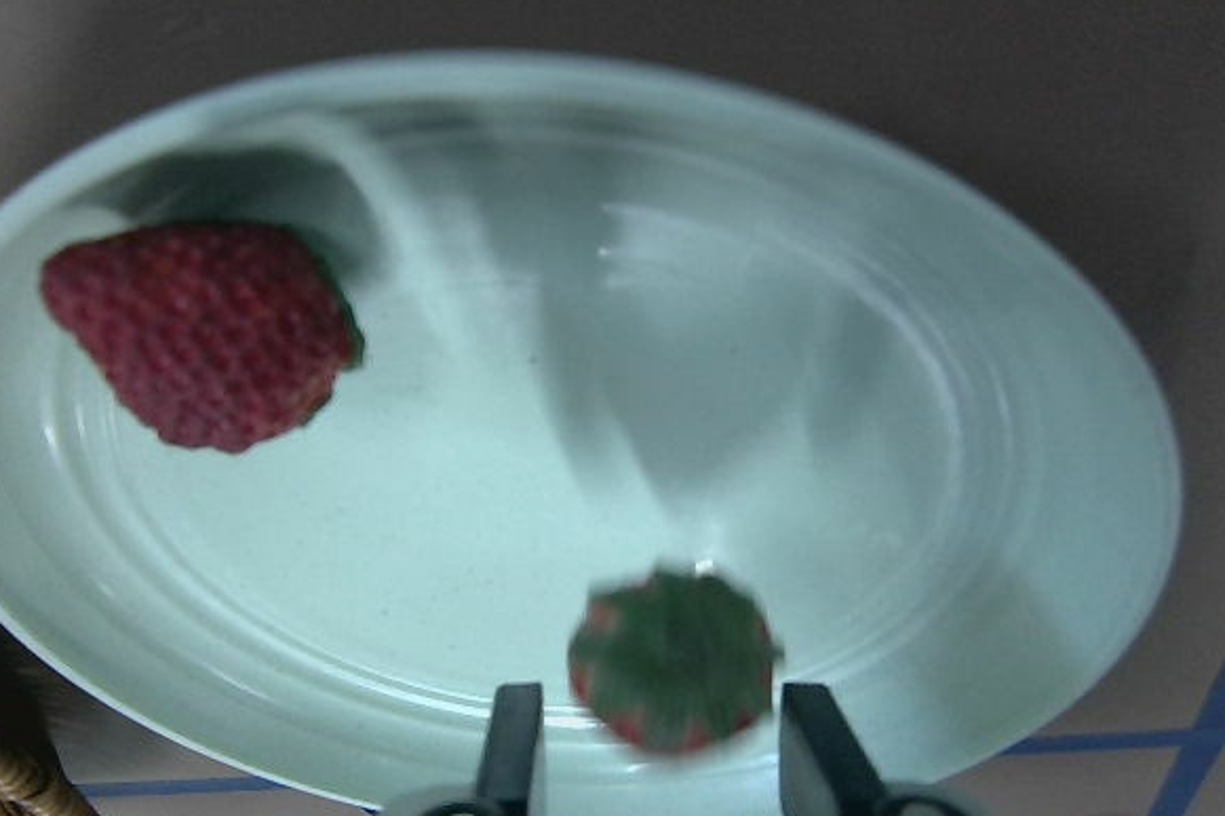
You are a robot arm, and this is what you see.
### Considering only width, is the strawberry near column 220, row 329 too wide to pass between fingers opened to 7 cm? (yes/no)
No.

### Which way along the image's horizontal axis does the plate near column 688, row 325 need to go to meet the strawberry near column 220, row 329? Reply with left or right.
Left.

